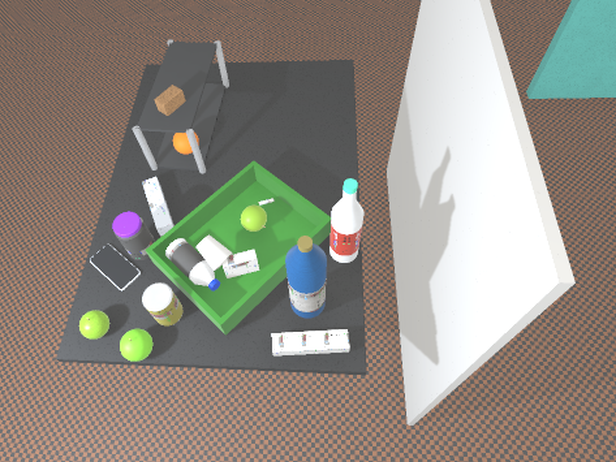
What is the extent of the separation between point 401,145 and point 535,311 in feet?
3.89

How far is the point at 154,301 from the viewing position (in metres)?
1.08

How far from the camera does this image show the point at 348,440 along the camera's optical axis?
5.333ft

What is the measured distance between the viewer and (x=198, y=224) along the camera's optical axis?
4.220 feet

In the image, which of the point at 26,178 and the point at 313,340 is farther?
the point at 26,178

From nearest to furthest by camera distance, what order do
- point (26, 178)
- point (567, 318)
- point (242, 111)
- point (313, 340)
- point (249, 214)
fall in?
1. point (313, 340)
2. point (249, 214)
3. point (242, 111)
4. point (567, 318)
5. point (26, 178)

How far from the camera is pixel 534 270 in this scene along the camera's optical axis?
2.285 ft

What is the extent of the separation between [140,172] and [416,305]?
975 mm

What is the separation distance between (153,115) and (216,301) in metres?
0.57

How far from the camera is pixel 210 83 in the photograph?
63.10 inches

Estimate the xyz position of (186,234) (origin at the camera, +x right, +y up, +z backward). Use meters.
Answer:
(-0.339, -0.011, -1.272)

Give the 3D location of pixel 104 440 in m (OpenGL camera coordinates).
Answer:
(-0.730, -0.753, -1.624)

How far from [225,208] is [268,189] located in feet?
0.46

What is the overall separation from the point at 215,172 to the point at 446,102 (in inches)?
26.96

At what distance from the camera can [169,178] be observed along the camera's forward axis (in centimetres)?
140.1

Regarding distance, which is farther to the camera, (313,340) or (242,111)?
(242,111)

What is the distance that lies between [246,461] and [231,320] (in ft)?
2.45

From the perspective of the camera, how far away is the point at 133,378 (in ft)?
5.70

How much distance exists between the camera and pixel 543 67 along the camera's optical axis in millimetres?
2274

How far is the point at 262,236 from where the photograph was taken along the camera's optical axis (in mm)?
1288

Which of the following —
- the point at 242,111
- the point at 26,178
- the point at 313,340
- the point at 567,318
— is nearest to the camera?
the point at 313,340

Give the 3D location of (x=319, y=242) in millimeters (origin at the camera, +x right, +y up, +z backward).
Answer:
(31, -32, -1267)

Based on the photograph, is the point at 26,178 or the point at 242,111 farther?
the point at 26,178
